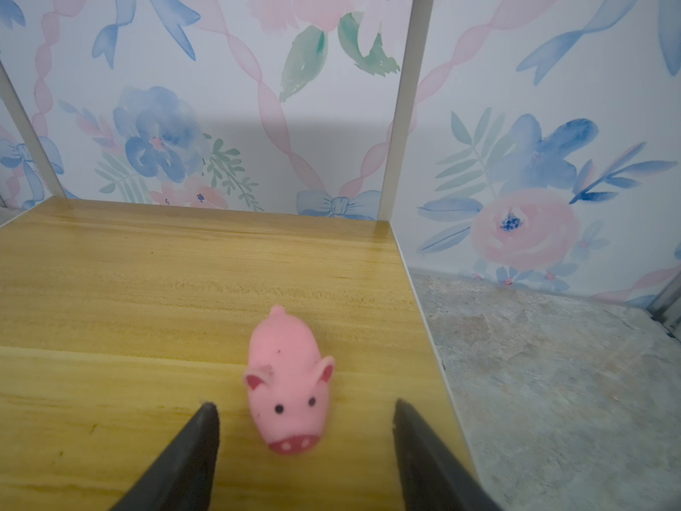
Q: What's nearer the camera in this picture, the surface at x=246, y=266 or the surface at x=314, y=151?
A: the surface at x=246, y=266
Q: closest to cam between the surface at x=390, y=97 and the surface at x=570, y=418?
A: the surface at x=570, y=418
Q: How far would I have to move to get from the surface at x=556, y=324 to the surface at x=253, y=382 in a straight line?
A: 18.1 inches
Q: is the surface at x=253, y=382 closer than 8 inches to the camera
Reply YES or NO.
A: YES
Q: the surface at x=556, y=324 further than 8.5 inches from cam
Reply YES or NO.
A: YES
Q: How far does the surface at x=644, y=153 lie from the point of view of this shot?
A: 15.8 inches
